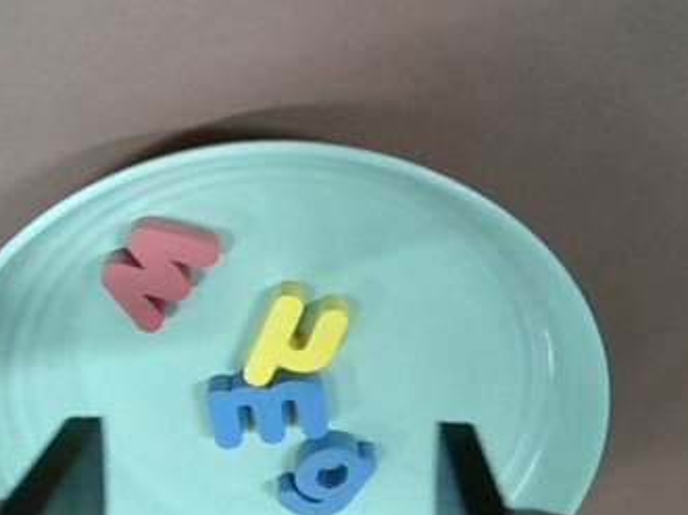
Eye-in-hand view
Question: Compute the lateral displacement of the smooth round blue plate at 474,332 from the center of the fingertips. Say it as you would aloud.
Answer: Right: two inches.

Question: How far ahead, along the approach direction, is the smooth round blue plate at 474,332 from the gripper fingers? Say it as you would aloud.
Answer: Three inches.

